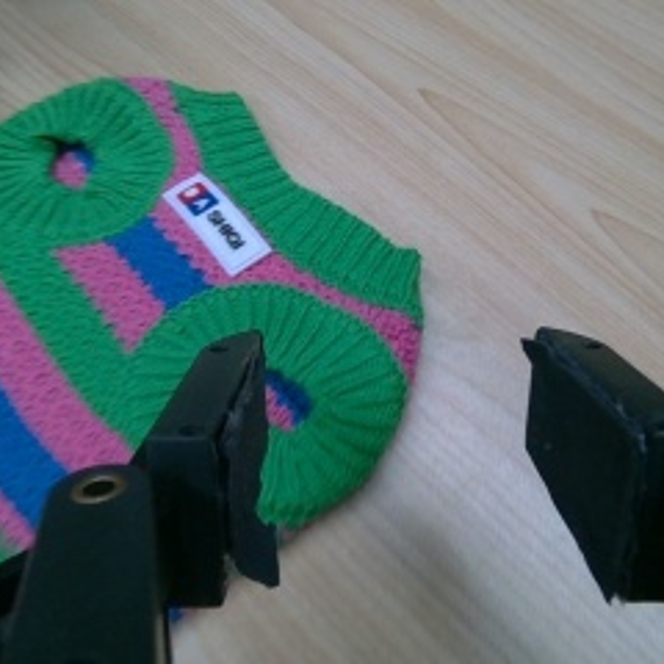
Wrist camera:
Q: Set the gripper width for the white label: how wide is it? Measure in mm.
A: 13mm
Q: For this image, determine the depth of the white label.
(1) 177mm (2) 123mm
A: (1) 177mm
